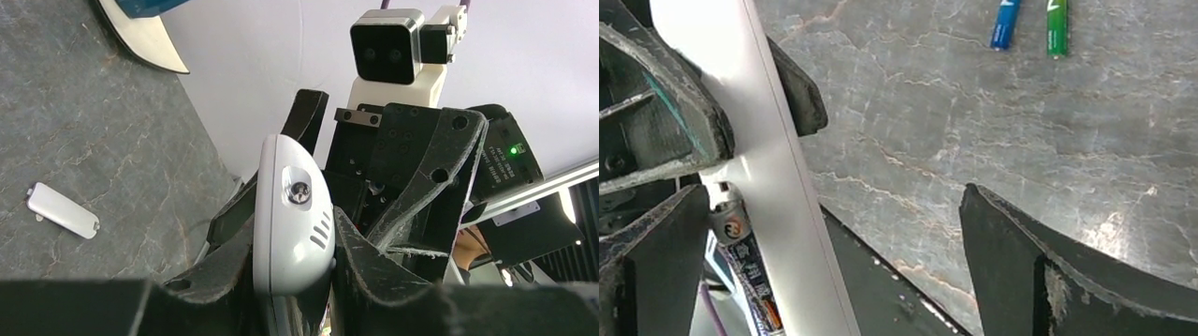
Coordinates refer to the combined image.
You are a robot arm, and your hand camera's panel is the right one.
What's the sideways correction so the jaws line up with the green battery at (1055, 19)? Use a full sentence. I need to move sideways to line up with the green battery at (1055, 19), and the move is 12 centimeters right.
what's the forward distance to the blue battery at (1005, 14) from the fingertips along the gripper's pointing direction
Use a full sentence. The forward distance from the fingertips along the tool axis to the blue battery at (1005, 14) is 18 centimeters.
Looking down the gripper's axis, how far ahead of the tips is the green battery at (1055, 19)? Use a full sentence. The axial distance from the jaws to the green battery at (1055, 19) is 15 centimeters.
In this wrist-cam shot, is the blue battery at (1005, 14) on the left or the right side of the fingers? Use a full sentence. Aligning the TCP with the blue battery at (1005, 14) requires a shift to the right.
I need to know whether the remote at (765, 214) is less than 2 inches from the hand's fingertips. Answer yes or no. Yes.
